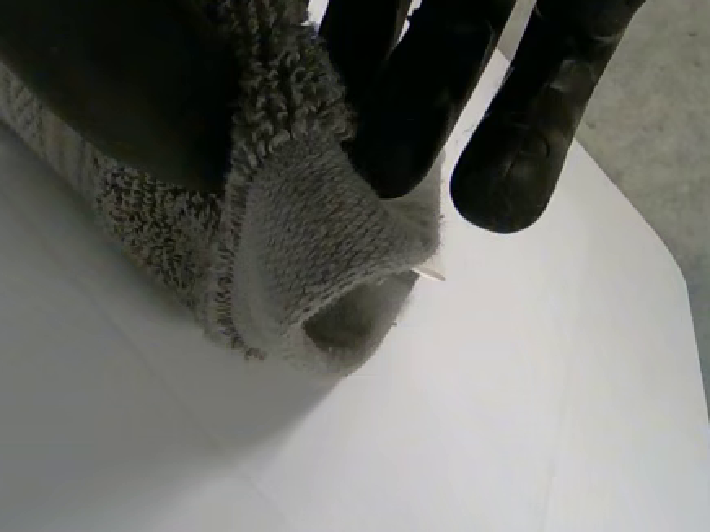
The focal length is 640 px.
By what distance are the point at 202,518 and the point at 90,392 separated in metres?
0.034

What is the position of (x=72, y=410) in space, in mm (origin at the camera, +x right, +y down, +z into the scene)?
(-55, 28, 121)

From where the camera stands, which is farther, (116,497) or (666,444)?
(666,444)

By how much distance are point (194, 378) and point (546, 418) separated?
0.519 ft

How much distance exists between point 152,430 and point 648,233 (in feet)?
1.840

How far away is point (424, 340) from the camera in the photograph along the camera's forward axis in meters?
0.222

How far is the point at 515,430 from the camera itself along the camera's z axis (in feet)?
0.767

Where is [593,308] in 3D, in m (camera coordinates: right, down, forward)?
(0.130, 0.023, 0.367)

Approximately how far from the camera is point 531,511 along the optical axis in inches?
8.48

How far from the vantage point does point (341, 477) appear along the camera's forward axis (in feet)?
0.534

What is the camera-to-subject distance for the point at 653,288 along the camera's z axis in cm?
49.6

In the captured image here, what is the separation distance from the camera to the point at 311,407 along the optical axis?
0.545 ft

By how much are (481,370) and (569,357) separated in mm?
81

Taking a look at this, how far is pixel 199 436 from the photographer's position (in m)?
0.138

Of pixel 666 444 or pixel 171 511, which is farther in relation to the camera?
pixel 666 444

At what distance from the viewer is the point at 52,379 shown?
12.1cm

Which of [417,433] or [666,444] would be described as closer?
[417,433]
